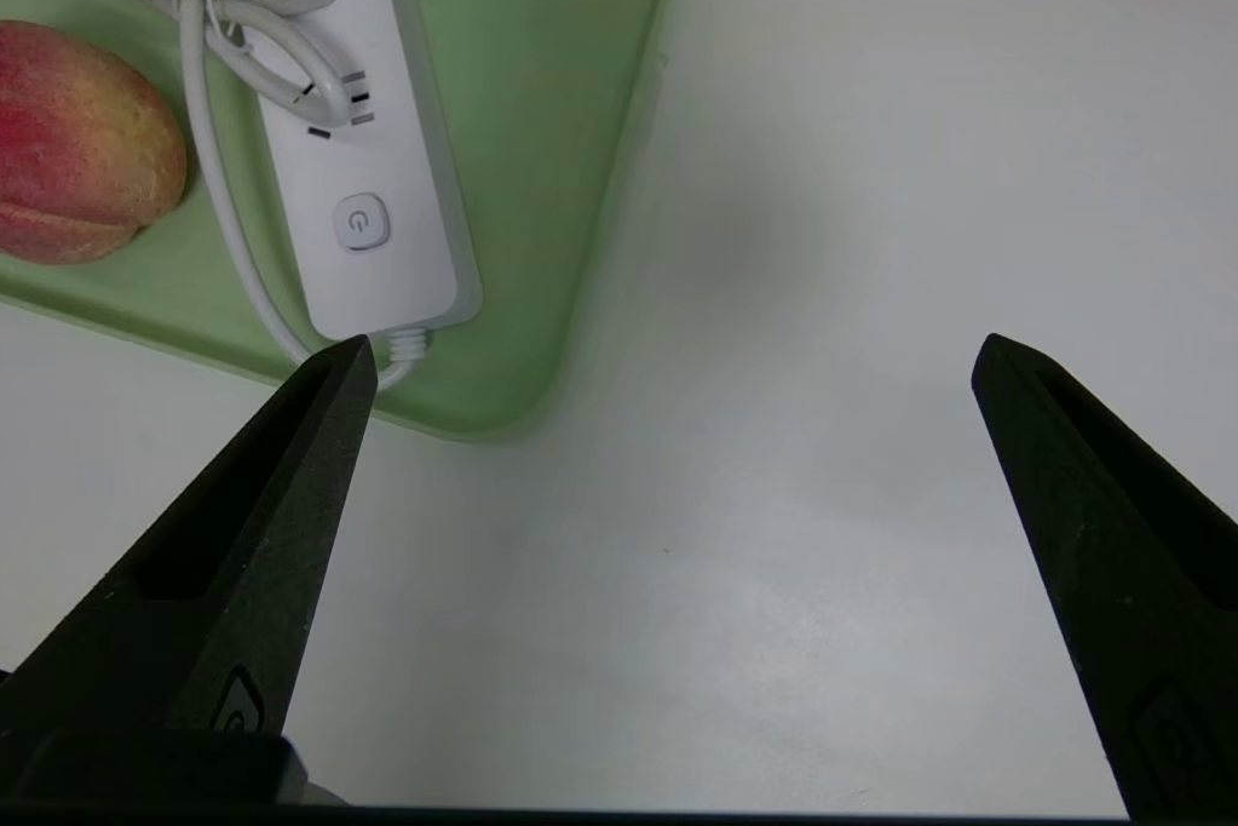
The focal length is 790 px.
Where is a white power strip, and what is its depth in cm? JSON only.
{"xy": [369, 179], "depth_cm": 23.7}
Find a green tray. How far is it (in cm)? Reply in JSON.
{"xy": [541, 18], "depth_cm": 25.8}
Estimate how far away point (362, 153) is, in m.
0.236
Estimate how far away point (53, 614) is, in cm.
29.8
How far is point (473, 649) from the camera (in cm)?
27.7
